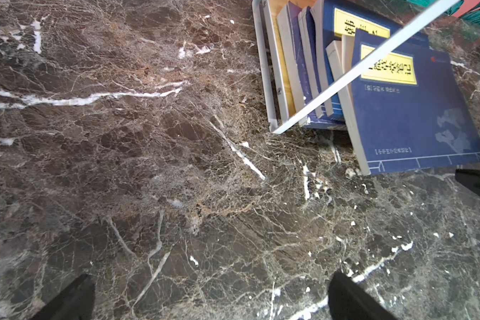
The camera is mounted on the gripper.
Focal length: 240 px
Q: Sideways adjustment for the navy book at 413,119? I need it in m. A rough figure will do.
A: 0.22 metres to the right
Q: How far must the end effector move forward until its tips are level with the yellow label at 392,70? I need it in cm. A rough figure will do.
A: 20 centimetres
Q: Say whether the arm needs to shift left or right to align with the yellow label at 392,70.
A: right
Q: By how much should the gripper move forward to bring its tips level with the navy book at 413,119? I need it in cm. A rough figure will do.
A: 17 centimetres
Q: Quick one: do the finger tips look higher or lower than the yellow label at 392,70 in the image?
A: lower
